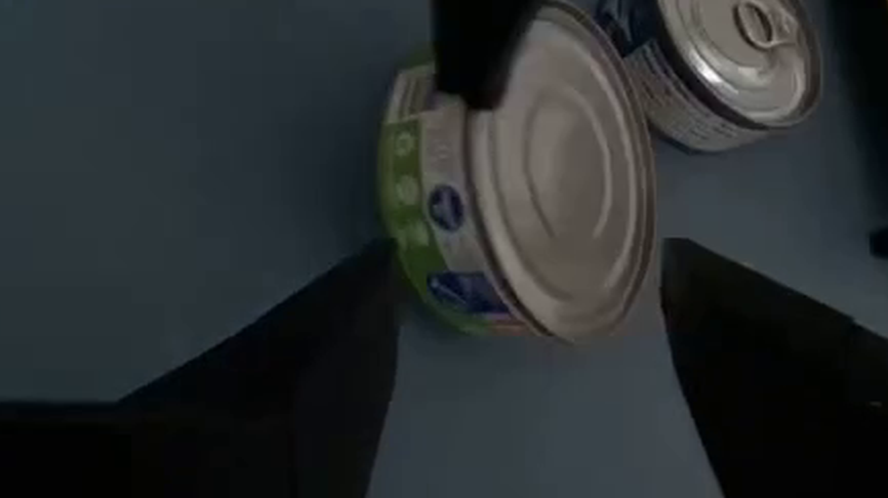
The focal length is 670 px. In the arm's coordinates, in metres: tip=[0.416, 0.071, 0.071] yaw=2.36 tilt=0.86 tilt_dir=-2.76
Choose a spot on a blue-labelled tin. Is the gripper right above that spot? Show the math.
Blue-labelled tin: at (716, 35)
Where the gripper would land: (376, 330)
Error right in the image ≈ 0.110 m
Error up in the image ≈ 0.105 m
Image right, in the arm's axes = (cos(yaw), sin(yaw)) = (cos(2.36), sin(2.36)) = (-0.710, 0.704)
Image up, in the arm's axes = (-sin(yaw), cos(yaw)) = (-0.704, -0.710)
Move = error right * image right + error up * image up = 0.110 * (-0.710, 0.704) + 0.105 * (-0.704, -0.710) = (-0.152, 0.003) m
Target = tip + move = (0.416, 0.071) + (-0.152, 0.003) = (0.264, 0.074) m
Length of the move = sqrt((-0.152)^2 + 0.003^2) = 0.152 m
Lined up (within 0.02 m)? 0.152 >= 0.02, so no
